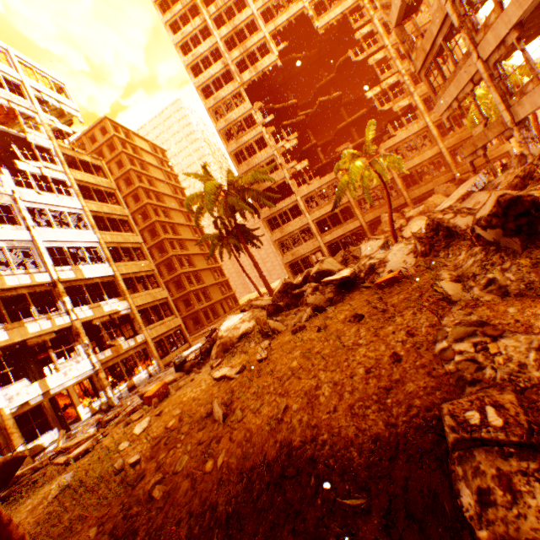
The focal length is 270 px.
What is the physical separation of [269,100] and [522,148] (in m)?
33.3

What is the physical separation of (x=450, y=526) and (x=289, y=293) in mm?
8290

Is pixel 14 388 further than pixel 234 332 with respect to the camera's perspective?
Yes

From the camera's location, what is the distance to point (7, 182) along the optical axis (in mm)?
17406

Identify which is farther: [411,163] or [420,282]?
[411,163]

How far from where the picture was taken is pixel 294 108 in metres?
35.5

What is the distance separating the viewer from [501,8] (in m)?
10.1

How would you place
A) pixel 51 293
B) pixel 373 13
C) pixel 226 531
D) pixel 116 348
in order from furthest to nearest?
1. pixel 373 13
2. pixel 116 348
3. pixel 51 293
4. pixel 226 531

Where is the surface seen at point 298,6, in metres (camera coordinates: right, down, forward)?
(3.09, -28.85, 29.55)

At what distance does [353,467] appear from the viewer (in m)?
3.20

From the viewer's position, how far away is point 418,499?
2.69 metres

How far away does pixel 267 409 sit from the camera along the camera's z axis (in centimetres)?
469

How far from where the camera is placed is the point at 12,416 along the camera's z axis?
12.5 m

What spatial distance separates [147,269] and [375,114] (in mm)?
34002

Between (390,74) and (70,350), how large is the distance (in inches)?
1801

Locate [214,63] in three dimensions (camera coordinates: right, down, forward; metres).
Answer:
(-6.64, -24.78, 32.44)

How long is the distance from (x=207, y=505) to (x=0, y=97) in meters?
29.8

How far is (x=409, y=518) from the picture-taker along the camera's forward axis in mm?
2684

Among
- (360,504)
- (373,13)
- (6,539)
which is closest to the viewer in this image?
(360,504)

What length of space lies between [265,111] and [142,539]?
35.5 m

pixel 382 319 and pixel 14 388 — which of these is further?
pixel 14 388

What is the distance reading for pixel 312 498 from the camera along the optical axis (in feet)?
10.8

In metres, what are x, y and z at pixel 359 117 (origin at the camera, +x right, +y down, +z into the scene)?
(11.22, -19.20, 34.03)
